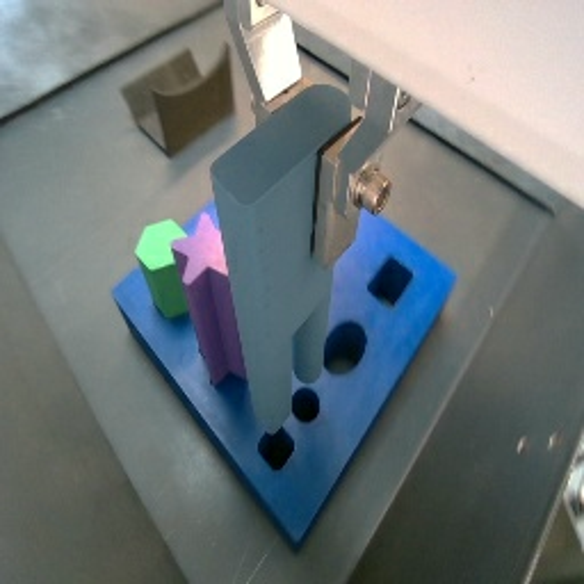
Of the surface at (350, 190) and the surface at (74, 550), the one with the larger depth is the surface at (74, 550).
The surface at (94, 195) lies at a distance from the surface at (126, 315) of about 7.9 inches.
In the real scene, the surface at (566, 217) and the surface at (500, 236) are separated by 2.5 inches, point to point.
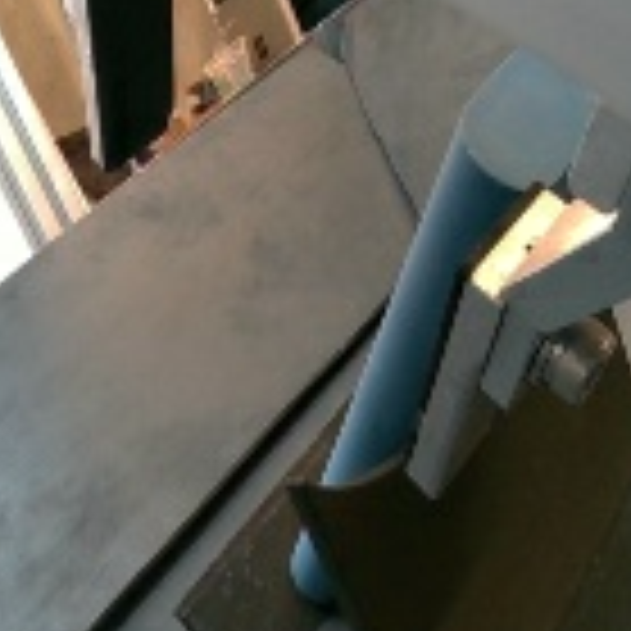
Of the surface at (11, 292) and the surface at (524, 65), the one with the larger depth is the surface at (11, 292).
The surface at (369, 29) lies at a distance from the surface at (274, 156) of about 5.2 inches.
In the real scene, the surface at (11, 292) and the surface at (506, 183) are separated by 15.8 inches, point to point.
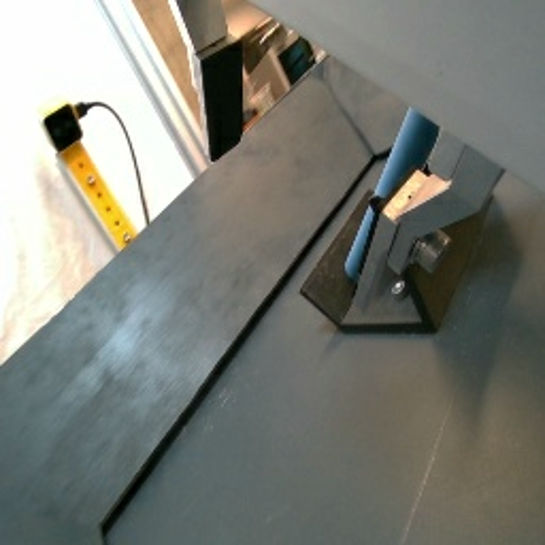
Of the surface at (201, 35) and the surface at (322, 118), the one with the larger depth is the surface at (322, 118).
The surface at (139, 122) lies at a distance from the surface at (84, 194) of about 5.7 inches.
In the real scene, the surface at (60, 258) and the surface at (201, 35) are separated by 17.9 inches, point to point.
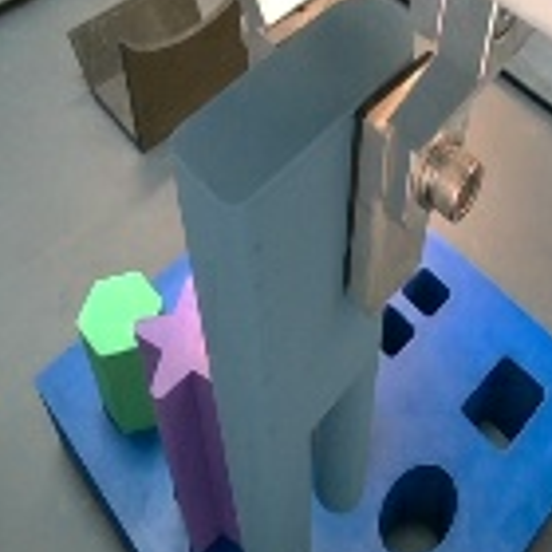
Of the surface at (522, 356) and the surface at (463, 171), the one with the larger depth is the surface at (522, 356).
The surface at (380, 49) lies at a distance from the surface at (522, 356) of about 10.0 inches.
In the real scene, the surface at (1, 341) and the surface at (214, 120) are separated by 14.1 inches, point to point.
